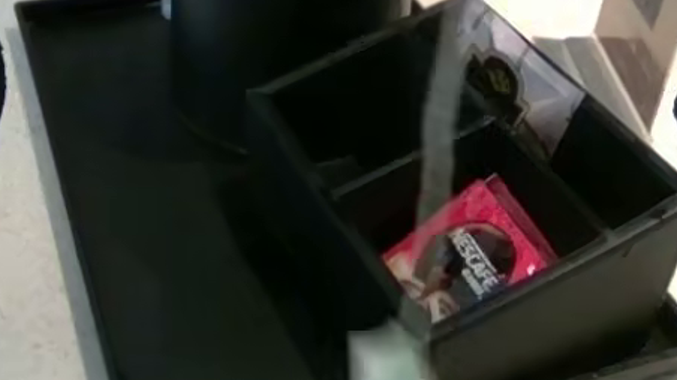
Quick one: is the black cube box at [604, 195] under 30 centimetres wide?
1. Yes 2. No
1.
